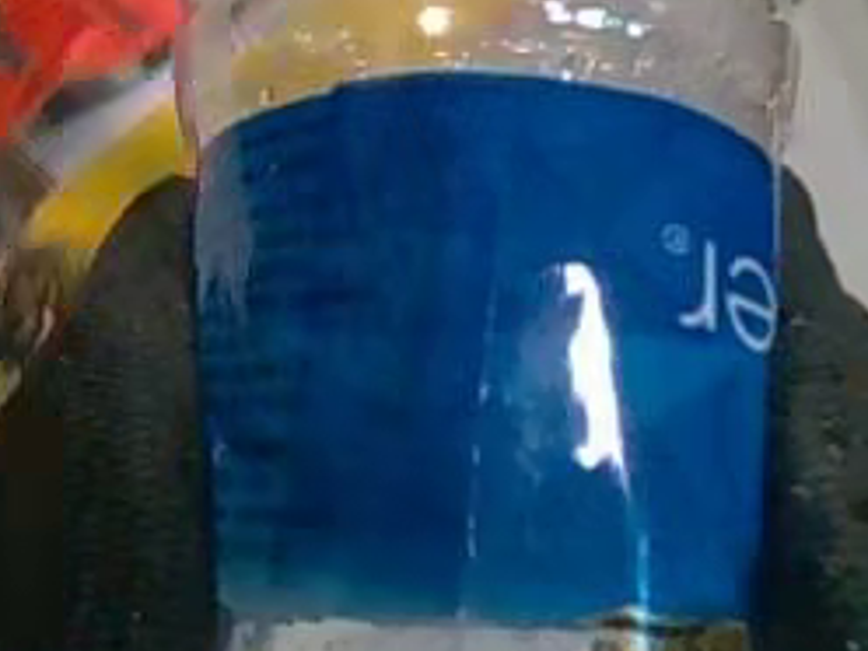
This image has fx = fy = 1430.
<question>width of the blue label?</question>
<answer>roughly 2.8 cm</answer>
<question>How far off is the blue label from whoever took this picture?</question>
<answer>roughly 6.4 cm</answer>
